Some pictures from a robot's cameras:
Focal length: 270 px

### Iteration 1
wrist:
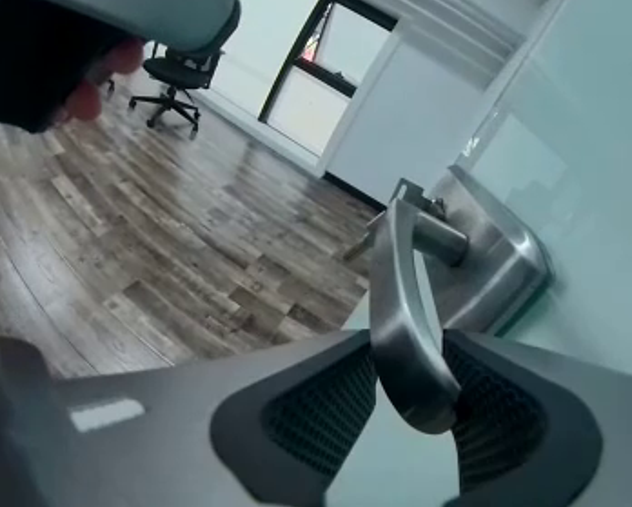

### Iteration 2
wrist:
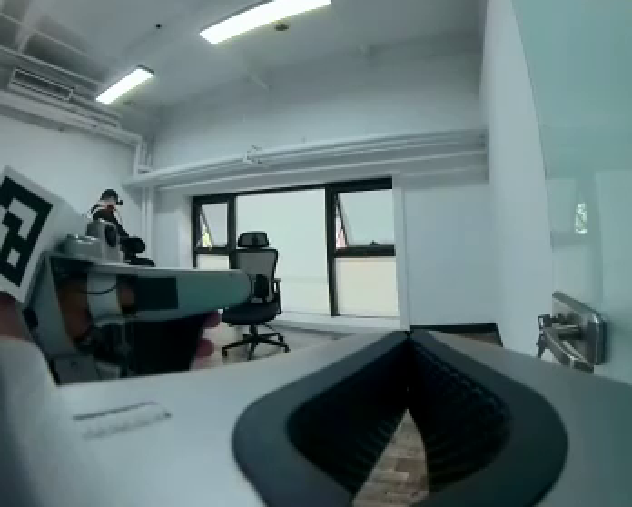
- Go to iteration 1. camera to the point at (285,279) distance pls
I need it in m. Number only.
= 1.6
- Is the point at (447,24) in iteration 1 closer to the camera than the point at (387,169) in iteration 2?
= Yep
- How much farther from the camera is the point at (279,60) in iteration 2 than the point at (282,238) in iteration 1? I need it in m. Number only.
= 1.3
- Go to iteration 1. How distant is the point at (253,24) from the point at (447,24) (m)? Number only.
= 2.4
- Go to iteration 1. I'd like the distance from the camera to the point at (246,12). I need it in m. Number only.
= 2.7
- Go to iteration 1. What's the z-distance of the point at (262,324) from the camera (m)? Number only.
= 1.3
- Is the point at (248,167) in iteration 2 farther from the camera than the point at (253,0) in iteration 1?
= Yep
